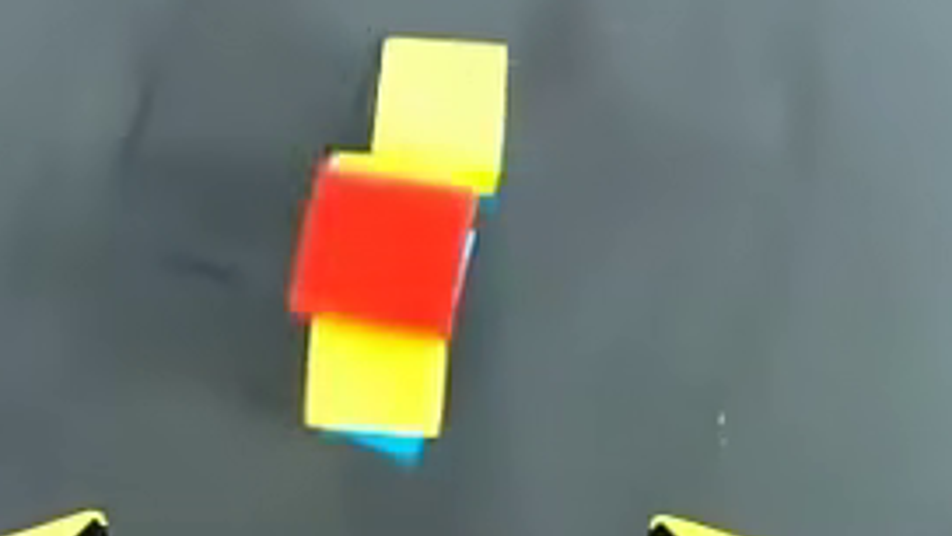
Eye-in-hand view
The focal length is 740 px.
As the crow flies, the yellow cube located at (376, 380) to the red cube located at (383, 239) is 0.04 metres.
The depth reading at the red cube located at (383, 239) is 0.14 metres.
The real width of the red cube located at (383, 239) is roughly 0.03 metres.
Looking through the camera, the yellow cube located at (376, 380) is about 0.16 metres away.
